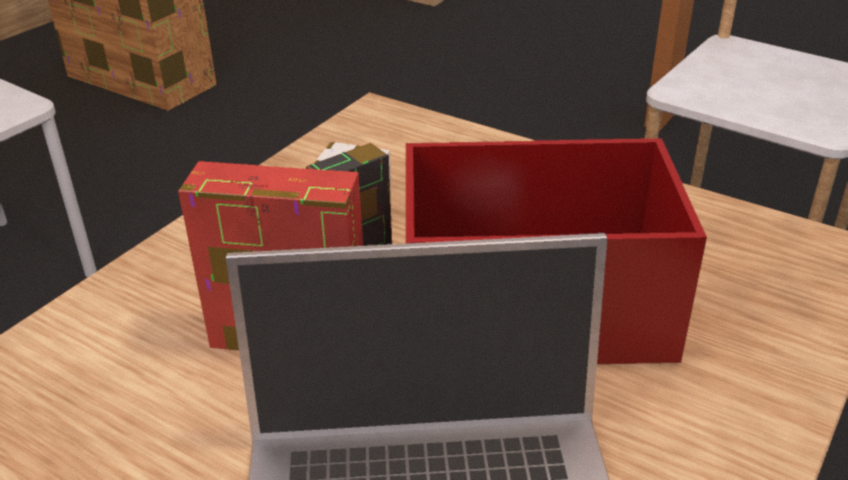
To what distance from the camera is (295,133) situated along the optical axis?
2807mm

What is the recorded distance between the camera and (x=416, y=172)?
3.541 ft

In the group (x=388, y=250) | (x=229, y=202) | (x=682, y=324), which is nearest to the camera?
(x=388, y=250)

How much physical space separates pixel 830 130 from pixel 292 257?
141.3cm

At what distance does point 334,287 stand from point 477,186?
32.0 centimetres

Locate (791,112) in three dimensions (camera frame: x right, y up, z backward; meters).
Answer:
(0.769, 0.267, -1.905)

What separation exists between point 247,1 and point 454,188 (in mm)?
2879

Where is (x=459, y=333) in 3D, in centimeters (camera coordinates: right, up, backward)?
(3.4, -8.8, -86.1)

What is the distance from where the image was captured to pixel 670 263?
923 mm

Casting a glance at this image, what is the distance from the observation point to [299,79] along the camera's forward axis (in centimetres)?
311.7

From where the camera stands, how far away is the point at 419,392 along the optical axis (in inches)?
35.07

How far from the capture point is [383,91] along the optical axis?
303.5 cm

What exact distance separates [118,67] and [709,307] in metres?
2.398

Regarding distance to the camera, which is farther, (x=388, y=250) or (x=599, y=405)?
(x=599, y=405)

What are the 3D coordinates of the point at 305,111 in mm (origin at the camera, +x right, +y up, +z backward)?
(-381, 413, -2925)

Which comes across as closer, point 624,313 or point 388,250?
point 388,250

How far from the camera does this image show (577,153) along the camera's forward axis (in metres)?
1.067

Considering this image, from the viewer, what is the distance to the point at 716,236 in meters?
1.198

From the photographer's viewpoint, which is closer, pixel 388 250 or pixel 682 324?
pixel 388 250

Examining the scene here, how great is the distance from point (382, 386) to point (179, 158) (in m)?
1.970

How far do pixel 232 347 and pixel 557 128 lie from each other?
1949 mm

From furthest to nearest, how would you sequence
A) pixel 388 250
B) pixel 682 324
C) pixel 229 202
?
pixel 682 324 → pixel 229 202 → pixel 388 250

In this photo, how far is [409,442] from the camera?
0.900 metres
